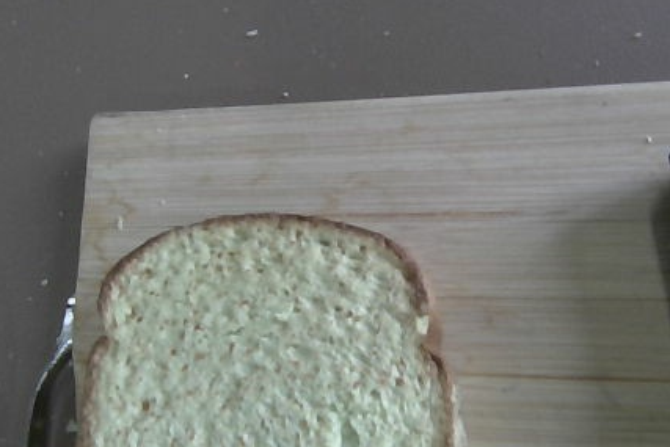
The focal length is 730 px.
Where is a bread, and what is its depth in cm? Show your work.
Position in the image: (272, 436)
Endpoints: (80, 431), (460, 431)
Size in pixels = 460 − 80 = 380 px
Physical size ≈ 11.1 cm
Depth = focal length × physical size ÷ size in pixels = 730 × 11.1 ÷ 380 = 21.3 cm
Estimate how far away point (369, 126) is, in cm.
23.2
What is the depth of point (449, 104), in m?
0.228
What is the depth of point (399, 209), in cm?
22.6
